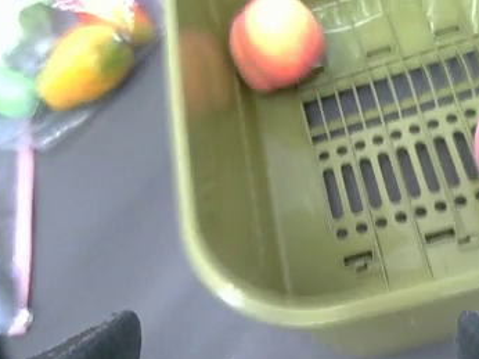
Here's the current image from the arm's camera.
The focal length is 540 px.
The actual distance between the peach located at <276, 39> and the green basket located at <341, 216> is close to 15.8 cm.
